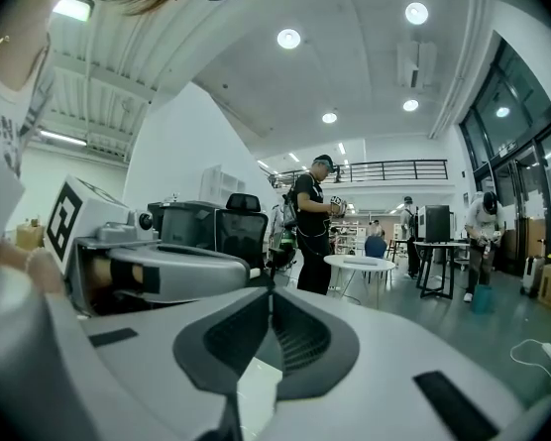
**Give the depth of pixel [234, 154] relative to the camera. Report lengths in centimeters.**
The depth is 350.8 centimeters.

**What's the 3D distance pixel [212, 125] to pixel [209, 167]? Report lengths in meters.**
Best guess: 1.147 meters.

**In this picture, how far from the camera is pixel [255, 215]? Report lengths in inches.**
It's about 60.0 inches away.

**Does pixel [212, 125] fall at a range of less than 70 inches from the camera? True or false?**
false

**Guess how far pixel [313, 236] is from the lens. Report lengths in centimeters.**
Its depth is about 118.9 centimeters.

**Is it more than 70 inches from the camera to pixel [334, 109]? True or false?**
true

